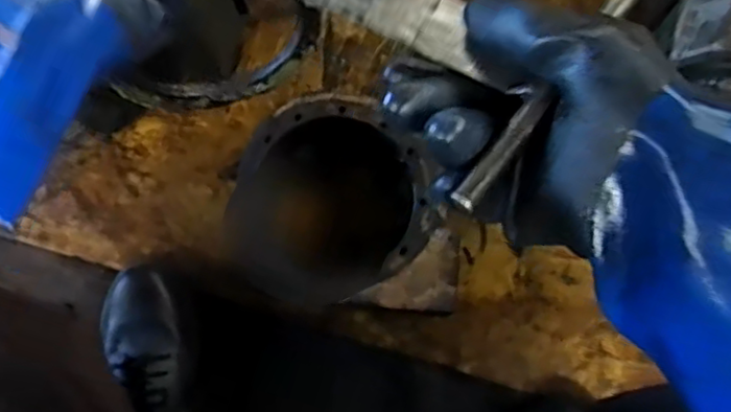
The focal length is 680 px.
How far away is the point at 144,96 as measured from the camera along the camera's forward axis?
51.8 centimetres

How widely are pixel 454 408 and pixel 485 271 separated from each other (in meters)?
0.168

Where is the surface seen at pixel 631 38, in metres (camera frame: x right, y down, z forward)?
(0.098, -0.062, 0.253)

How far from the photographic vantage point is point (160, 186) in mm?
846

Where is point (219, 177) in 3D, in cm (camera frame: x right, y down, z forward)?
(-18.0, -3.5, 84.5)

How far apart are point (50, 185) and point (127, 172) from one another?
0.341 ft

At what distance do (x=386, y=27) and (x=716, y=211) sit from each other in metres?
0.166

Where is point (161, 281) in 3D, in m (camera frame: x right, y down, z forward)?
(-0.232, 0.086, 0.776)

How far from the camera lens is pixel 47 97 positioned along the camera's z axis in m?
0.328

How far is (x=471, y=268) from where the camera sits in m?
0.821

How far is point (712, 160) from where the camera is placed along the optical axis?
234 millimetres

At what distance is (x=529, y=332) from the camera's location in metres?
0.787

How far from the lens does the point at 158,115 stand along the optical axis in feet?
2.839

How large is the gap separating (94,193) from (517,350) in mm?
548

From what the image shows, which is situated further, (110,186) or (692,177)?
(110,186)

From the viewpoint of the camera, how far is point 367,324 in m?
0.789

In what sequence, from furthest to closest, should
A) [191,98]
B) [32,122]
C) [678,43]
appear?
[678,43] → [191,98] → [32,122]

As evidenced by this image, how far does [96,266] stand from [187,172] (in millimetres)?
159

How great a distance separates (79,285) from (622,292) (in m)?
0.727

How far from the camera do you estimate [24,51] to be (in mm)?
321

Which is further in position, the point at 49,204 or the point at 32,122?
the point at 49,204

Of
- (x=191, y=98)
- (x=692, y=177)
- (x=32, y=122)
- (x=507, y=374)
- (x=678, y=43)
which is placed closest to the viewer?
(x=692, y=177)

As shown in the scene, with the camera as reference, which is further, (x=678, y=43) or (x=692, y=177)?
(x=678, y=43)
